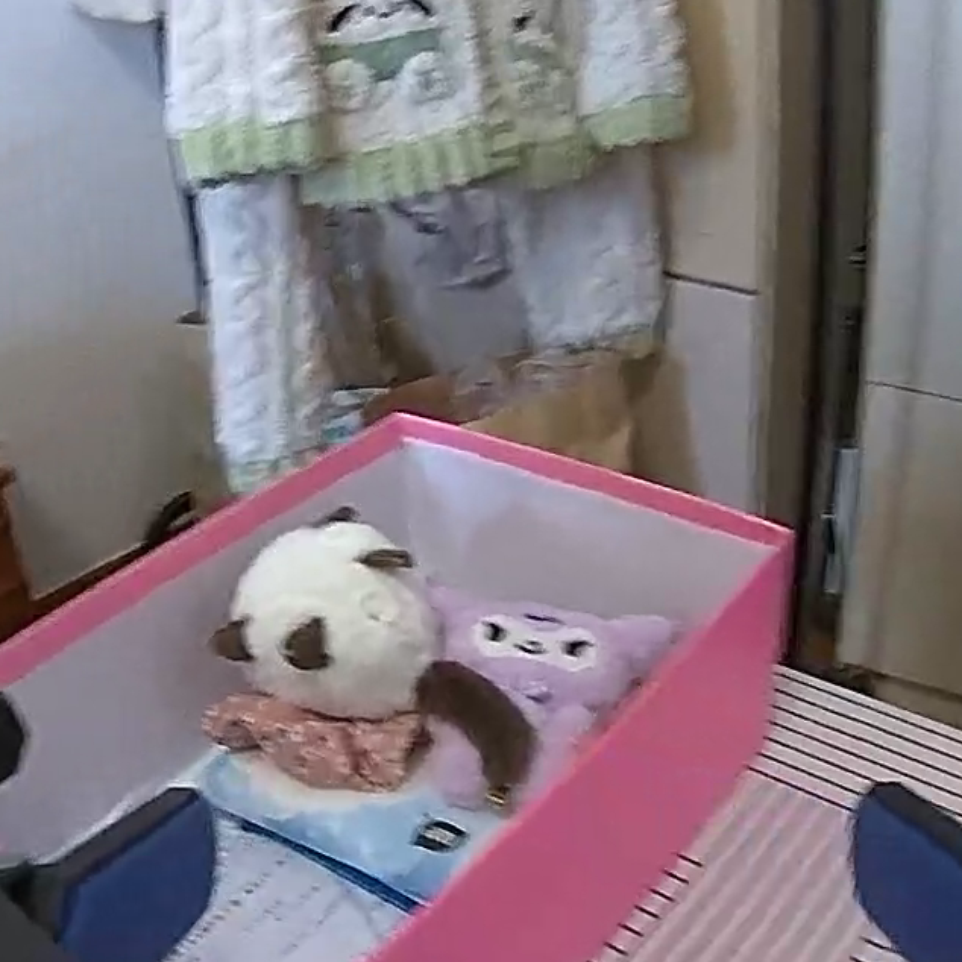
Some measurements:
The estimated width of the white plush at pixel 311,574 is 0.071 m.
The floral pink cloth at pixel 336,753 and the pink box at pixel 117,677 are 0.099 m apart.
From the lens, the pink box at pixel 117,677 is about 0.432 m away.
